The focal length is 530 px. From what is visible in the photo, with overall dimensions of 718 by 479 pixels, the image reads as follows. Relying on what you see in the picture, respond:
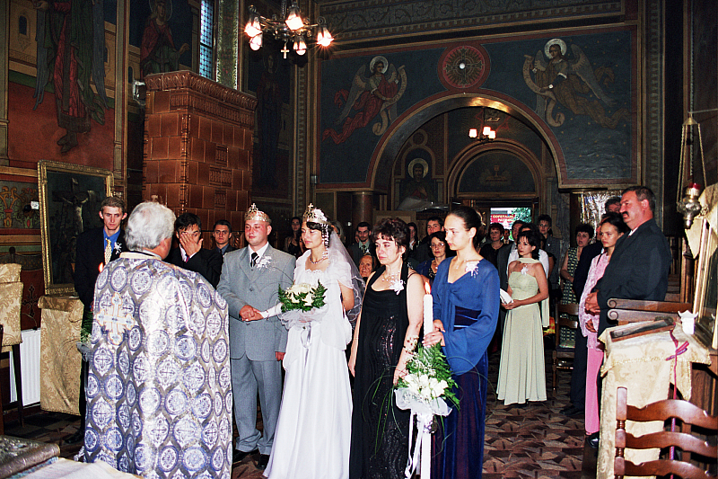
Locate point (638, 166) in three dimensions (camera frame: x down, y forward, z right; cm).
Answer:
(-144, 1055, 554)

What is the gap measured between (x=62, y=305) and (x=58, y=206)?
1390 mm

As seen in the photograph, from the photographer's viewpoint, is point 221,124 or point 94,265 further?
point 221,124

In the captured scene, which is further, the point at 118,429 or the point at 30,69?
the point at 30,69

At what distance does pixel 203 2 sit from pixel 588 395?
9.06m

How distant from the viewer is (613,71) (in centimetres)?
1065

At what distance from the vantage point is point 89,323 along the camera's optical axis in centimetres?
457

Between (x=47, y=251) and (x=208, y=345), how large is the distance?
13.7ft

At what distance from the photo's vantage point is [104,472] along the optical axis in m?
1.87

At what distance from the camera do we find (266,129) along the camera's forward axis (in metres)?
11.6

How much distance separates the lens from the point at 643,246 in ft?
12.3

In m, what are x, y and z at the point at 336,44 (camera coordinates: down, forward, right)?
(-4.56, 12.47, -0.54)

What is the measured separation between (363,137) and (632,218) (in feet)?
29.5

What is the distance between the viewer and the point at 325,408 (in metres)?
3.65

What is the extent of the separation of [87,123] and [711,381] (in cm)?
715

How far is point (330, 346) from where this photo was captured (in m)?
3.73

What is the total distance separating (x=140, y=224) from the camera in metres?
2.61

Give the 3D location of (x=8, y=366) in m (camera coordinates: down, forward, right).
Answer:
(1.26, 5.29, -3.48)

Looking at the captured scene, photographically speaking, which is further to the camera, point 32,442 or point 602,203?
point 602,203

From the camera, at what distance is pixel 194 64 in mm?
9312

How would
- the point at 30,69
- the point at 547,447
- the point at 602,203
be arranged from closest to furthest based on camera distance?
the point at 547,447, the point at 30,69, the point at 602,203

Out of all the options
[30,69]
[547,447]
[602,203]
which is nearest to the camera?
[547,447]

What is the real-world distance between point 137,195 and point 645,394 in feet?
24.0
